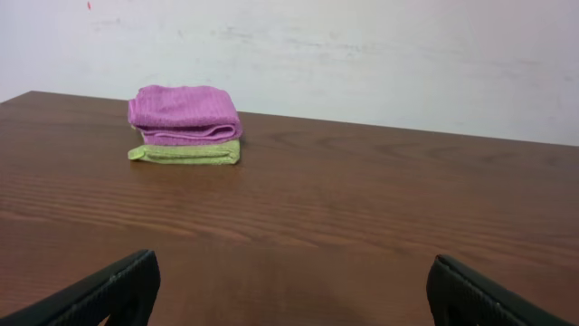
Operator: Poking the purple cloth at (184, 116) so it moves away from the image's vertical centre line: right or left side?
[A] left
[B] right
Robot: [B] right
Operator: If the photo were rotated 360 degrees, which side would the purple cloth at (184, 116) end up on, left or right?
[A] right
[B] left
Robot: [B] left
